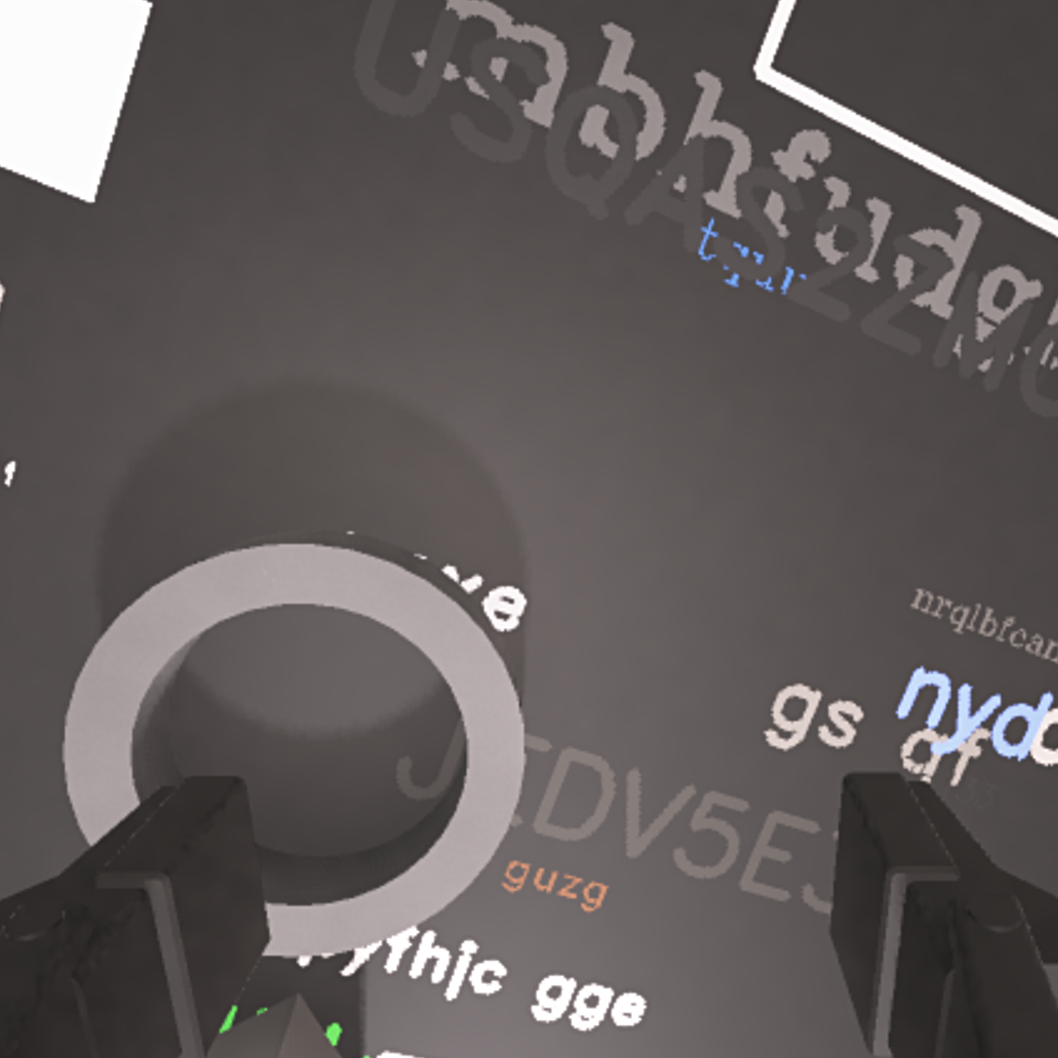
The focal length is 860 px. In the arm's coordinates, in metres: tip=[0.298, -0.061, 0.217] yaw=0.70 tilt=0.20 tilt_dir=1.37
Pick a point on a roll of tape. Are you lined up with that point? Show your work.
Roll of tape: pixel (325, 572)
Where the gripper would land: (515, 625)
Offset right in the picture ≈ -0.043 m
Offset up in the picture ≈ 0.020 m
Picture right, in the arm's axes = (cos(yaw), sin(yaw)) = (cos(0.70), sin(0.70)) = (0.765, 0.644)
Picture up, in the arm's axes = (-sin(yaw), cos(yaw)) = (-0.644, 0.765)
Move = offset right × picture right + offset up × picture up = -0.043 × (0.765, 0.644) + 0.020 × (-0.644, 0.765) = (-0.046, -0.012) m
New position = tip + move = (0.298, -0.061) + (-0.046, -0.012) = (0.252, -0.073) m
Length of the move = √((-0.046)² + (-0.012)²) = 0.048 m
Lined up (within 0.02 m)? 0.048 ≥ 0.02, so no
